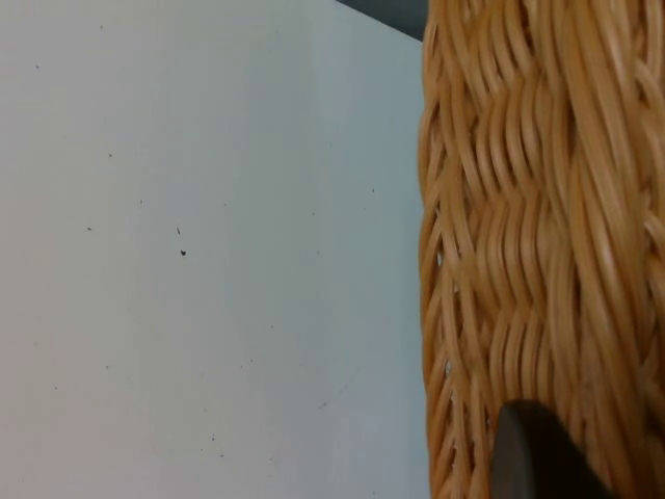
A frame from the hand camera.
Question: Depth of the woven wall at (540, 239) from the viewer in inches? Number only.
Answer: 4.5

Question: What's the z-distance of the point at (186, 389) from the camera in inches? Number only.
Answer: 11.4

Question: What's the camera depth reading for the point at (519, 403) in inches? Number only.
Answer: 4.5

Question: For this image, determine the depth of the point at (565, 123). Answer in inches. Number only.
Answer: 4.1

